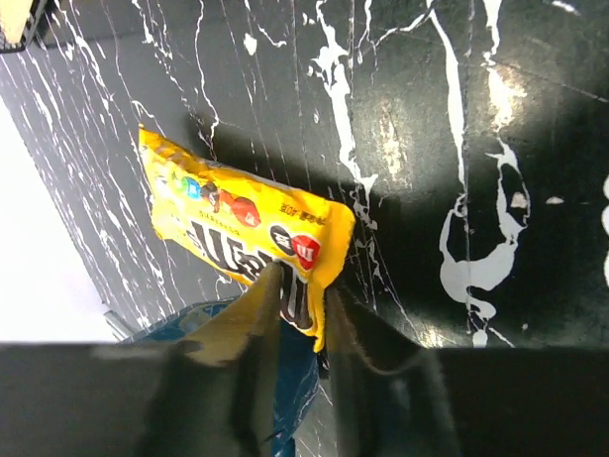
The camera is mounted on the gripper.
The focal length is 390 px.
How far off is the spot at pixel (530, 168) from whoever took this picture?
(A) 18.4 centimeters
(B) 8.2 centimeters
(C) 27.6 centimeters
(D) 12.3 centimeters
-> B
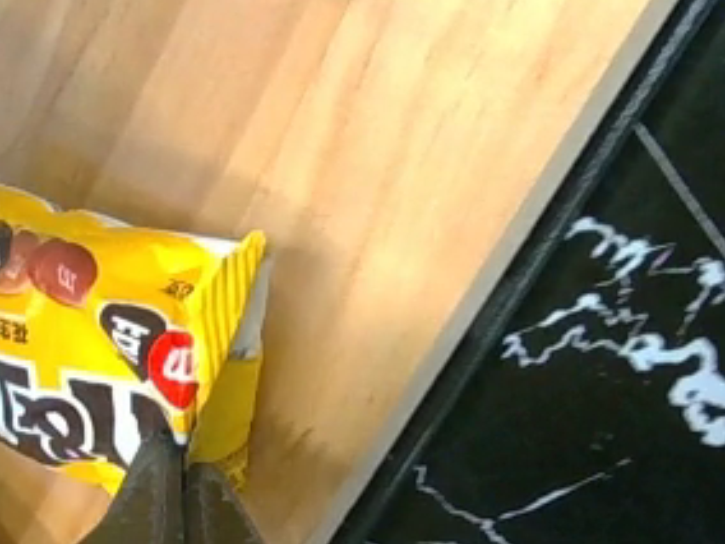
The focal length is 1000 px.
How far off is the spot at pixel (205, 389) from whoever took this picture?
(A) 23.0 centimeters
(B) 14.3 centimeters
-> B
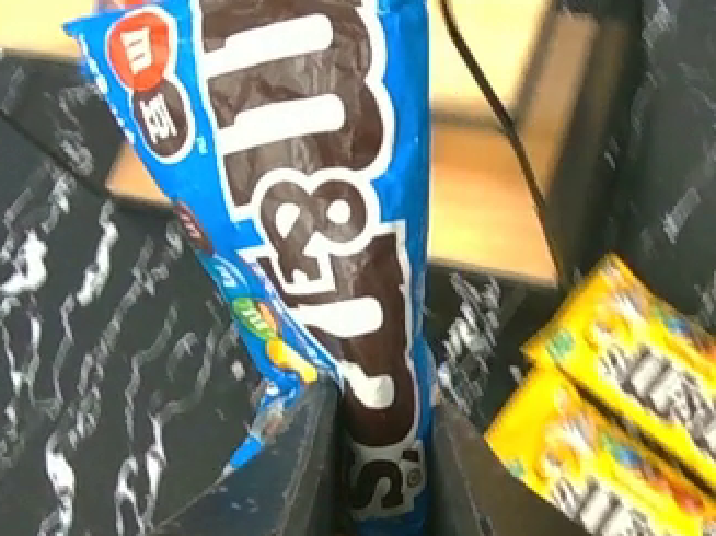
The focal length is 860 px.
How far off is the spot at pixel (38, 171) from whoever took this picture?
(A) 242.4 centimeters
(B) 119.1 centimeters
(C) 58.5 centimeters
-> C
